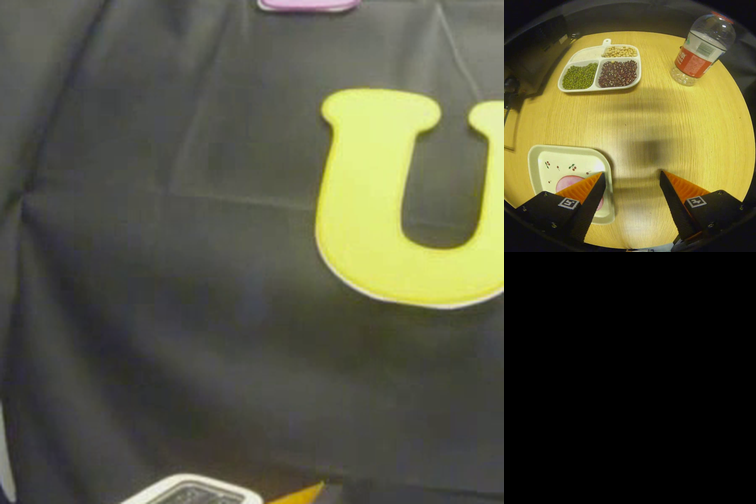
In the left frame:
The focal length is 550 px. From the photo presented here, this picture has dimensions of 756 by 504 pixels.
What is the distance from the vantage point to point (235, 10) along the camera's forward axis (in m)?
0.851

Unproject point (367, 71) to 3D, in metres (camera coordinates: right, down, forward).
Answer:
(0.156, -0.306, 0.748)

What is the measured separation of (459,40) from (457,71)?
2.45 inches

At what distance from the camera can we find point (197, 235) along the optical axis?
789 millimetres

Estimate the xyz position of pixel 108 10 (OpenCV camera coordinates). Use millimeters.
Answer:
(-311, -491, 903)

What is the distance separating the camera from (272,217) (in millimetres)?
754

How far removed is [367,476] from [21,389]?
0.600 m

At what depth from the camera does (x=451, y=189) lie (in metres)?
0.677

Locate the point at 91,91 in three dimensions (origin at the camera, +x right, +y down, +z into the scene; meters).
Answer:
(-0.301, -0.303, 0.882)

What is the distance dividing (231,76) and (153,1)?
27.4 centimetres

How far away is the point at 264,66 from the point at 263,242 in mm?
318

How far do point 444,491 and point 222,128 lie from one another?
0.676 metres

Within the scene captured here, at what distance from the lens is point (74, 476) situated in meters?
0.857

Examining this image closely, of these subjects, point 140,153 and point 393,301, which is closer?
point 393,301

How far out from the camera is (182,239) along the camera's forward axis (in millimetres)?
796

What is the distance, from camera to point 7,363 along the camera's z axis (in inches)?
32.99

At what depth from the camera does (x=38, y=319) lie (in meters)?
0.857

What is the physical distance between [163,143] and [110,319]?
0.315 metres

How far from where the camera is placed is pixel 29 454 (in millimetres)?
875
